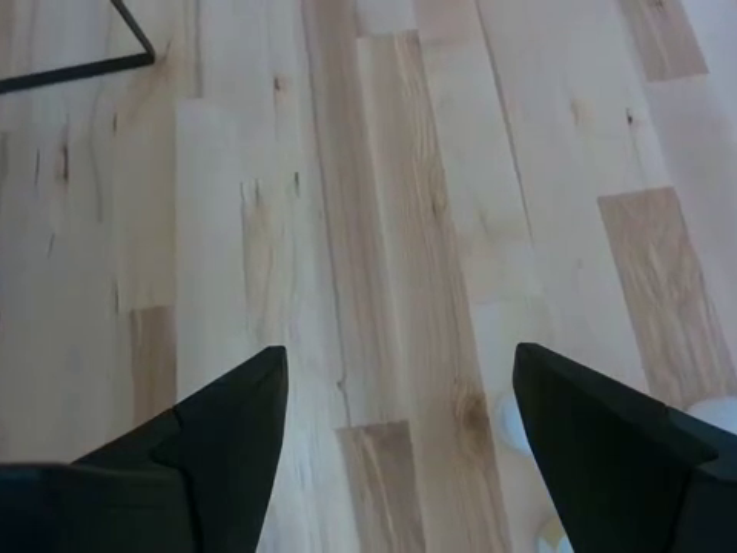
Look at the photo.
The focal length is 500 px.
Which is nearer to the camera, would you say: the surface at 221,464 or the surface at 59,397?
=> the surface at 221,464
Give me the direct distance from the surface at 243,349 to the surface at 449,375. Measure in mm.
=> 121 mm
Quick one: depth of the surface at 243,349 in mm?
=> 294 mm
